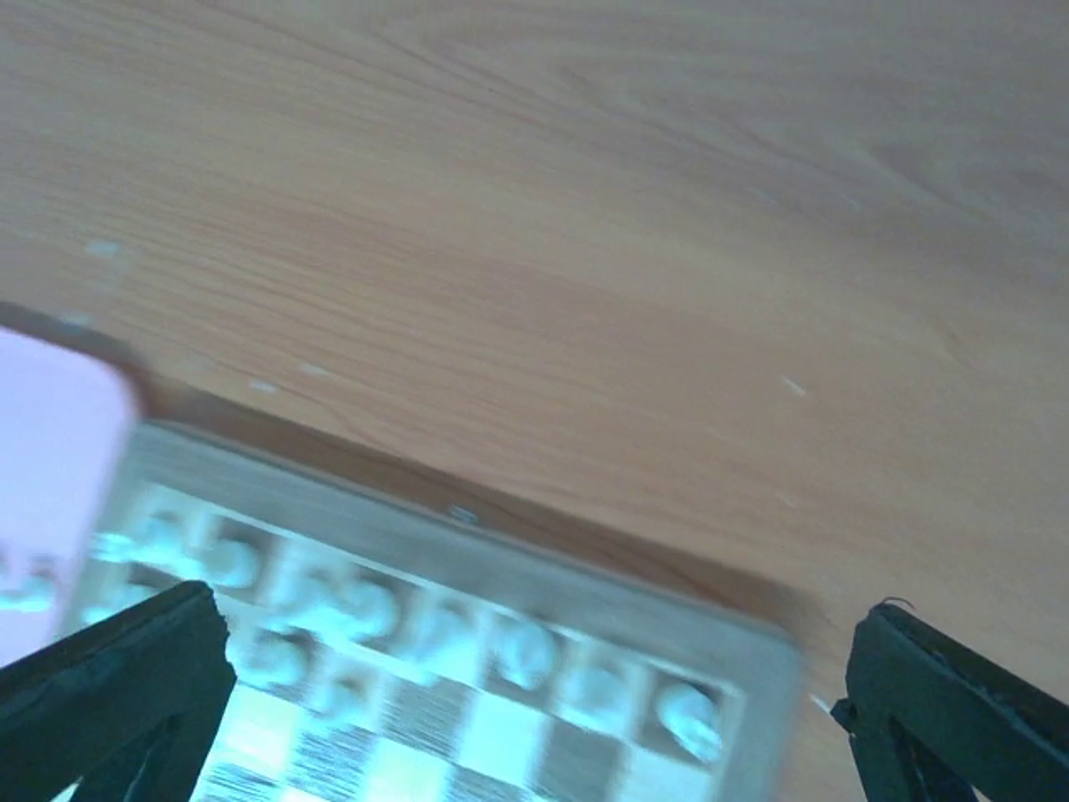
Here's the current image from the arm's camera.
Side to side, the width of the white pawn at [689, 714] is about 0.019 metres.
